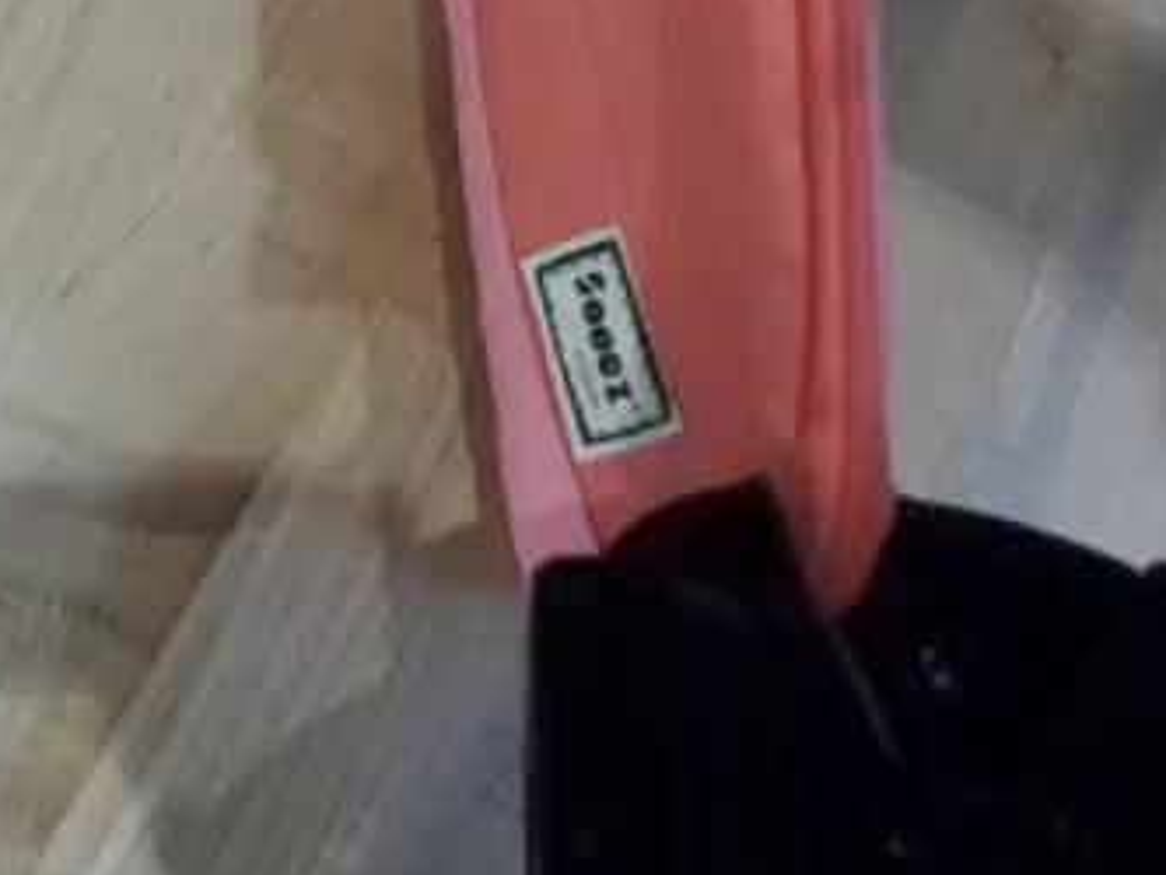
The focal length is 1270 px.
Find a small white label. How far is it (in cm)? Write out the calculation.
Position in the image: (621, 414)
Endpoints: (564, 242), (629, 445)
Size in pixels = sqrt((629 - 564)**2 + (445 - 242)**2) = 213 px
Physical size ~ 3.4 cm
Depth = focal length * physical size / size in pixels = 1270 * 3.4 / 213 = 20.3 cm
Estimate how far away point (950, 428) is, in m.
0.294
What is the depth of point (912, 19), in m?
0.310
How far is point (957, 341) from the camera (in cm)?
29.9
